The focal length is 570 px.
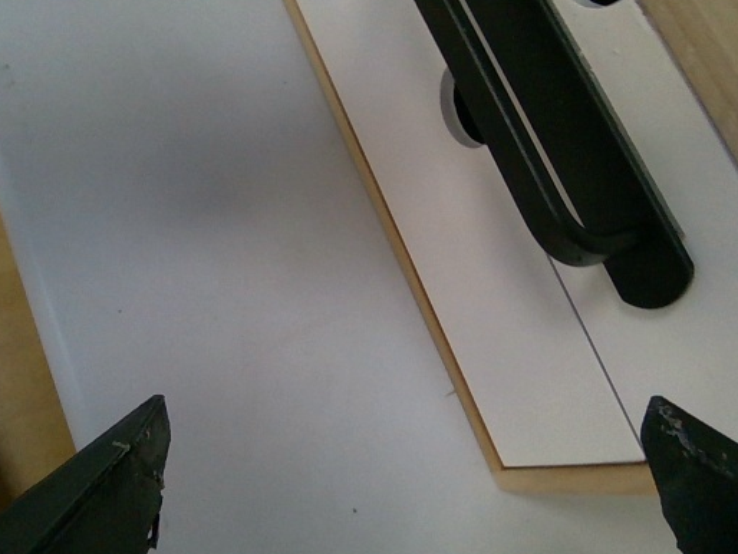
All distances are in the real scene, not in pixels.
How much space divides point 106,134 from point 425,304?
7.91 inches

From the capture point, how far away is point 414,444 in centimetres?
30.7

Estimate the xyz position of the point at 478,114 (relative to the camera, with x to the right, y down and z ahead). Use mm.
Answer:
(36, -53, 189)

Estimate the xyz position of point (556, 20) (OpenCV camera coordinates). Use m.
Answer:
(0.062, -0.085, 0.191)

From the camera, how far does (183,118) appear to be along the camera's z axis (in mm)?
327

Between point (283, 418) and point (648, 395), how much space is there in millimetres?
169

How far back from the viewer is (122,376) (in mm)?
271

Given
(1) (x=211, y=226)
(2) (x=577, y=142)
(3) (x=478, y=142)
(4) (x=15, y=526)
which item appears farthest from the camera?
(1) (x=211, y=226)

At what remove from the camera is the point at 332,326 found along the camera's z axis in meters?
0.315

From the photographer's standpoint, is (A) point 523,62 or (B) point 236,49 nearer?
(A) point 523,62

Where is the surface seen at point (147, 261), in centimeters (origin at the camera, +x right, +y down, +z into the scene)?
(-11.6, -0.8, 29.3)

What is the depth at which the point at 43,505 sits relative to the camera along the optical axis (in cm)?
7.0

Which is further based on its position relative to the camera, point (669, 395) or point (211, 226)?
point (211, 226)

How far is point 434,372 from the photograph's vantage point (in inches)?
12.79

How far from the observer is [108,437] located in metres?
0.085

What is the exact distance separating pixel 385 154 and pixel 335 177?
0.134ft

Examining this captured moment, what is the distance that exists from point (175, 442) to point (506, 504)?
0.179 metres

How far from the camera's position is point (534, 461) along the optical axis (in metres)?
0.277

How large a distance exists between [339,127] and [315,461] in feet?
0.654

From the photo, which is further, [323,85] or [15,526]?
[323,85]

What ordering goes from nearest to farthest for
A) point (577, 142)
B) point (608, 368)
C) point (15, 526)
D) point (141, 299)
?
1. point (15, 526)
2. point (577, 142)
3. point (608, 368)
4. point (141, 299)

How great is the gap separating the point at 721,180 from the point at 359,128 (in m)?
0.213

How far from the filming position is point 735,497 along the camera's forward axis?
0.080m
